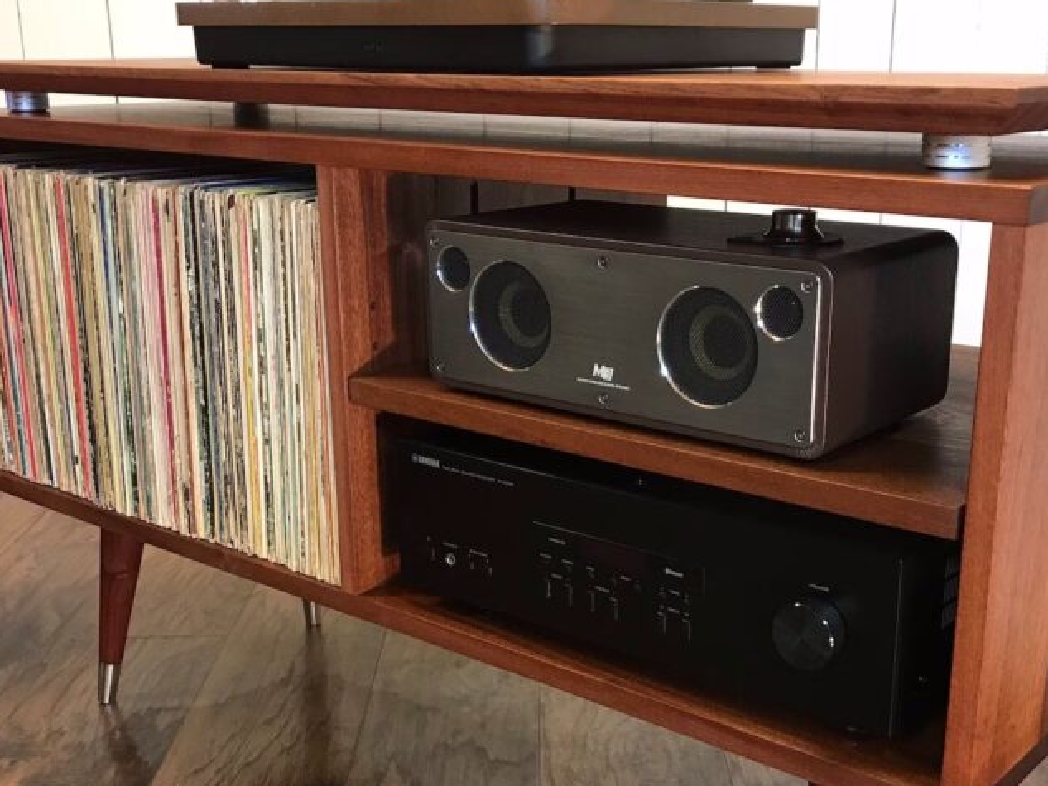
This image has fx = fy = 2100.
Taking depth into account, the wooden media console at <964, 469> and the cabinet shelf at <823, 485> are 0.1 m apart.
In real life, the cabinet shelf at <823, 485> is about 0.4 m long.
